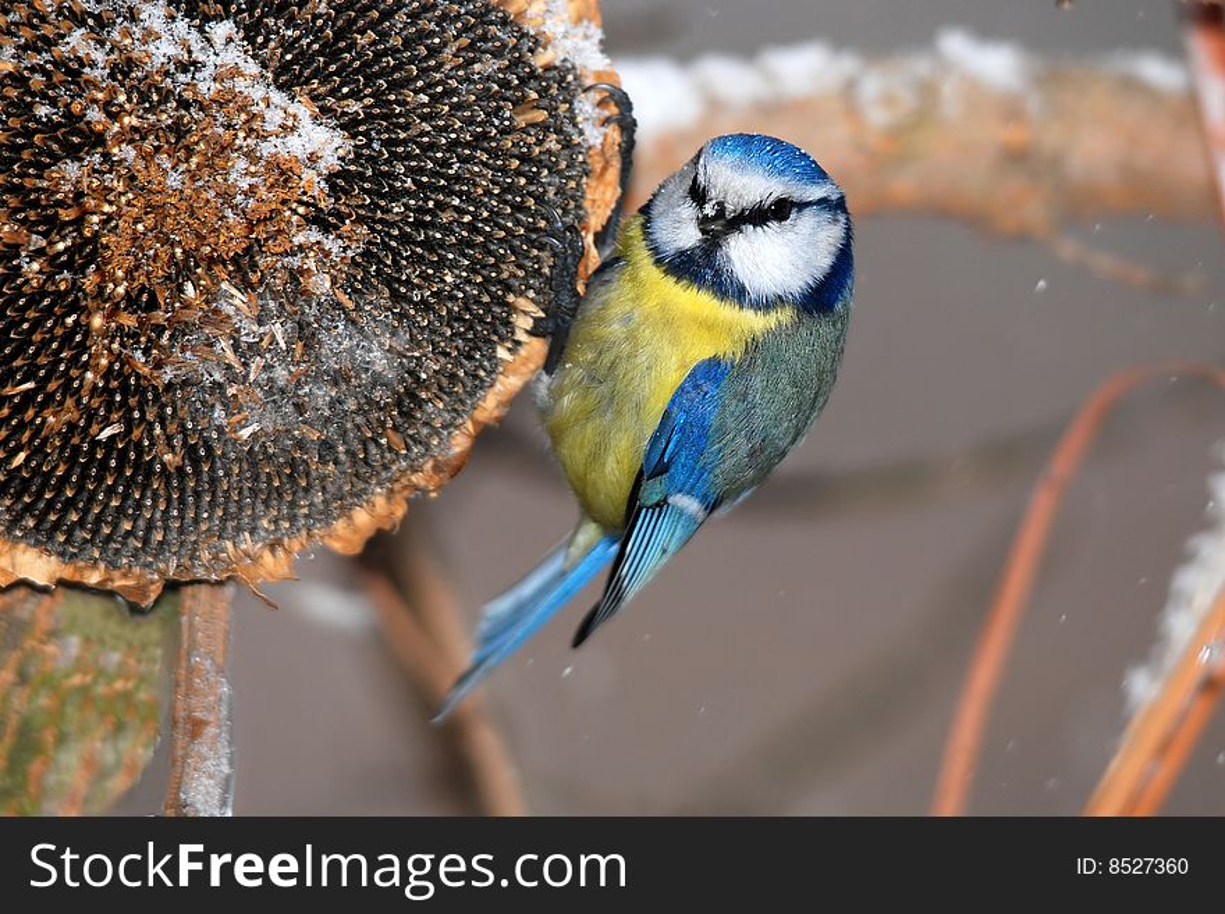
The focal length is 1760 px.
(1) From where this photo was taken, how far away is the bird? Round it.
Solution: Depth: 28 cm.
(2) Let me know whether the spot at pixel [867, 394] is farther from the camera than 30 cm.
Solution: Yes.
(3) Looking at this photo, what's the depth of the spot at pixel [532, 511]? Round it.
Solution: 41 cm from the camera.
